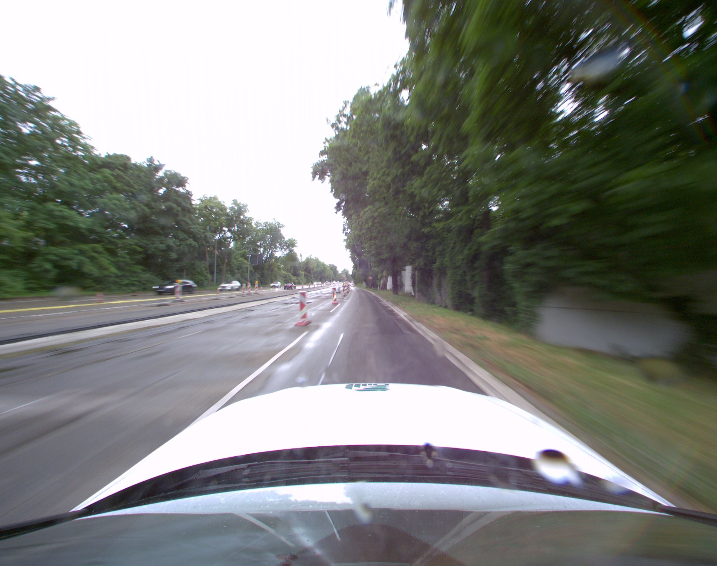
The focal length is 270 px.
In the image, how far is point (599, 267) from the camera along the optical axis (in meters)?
6.01

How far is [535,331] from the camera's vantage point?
706 cm

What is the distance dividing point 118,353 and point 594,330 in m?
11.3

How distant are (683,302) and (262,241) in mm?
74495

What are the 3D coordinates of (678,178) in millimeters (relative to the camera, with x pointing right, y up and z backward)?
(3967, 1273, -3378)

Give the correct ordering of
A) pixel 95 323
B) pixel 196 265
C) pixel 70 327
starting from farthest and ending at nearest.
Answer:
pixel 196 265, pixel 95 323, pixel 70 327

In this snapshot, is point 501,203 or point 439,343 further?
point 439,343

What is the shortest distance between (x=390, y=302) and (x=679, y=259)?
1447 cm

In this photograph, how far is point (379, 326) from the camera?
9342 millimetres

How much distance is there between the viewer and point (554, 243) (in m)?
6.02

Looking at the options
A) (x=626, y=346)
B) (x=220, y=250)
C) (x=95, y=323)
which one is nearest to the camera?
(x=626, y=346)

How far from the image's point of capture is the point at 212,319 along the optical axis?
11.8m

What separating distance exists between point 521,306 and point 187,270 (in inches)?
1886

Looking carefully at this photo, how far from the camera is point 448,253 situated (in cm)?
1579

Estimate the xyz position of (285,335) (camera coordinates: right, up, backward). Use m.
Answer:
(-2.33, -1.59, -8.03)

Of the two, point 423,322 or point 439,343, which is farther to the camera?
point 423,322

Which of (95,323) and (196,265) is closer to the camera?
(95,323)

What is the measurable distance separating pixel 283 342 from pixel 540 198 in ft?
21.4

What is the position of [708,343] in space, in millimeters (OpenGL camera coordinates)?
(6926, -1221, -5379)

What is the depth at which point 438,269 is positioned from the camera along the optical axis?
55.9 ft

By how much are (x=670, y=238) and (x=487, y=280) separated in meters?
9.91

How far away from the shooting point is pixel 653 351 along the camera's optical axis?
6.09m

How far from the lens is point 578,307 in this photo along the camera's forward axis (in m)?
6.91
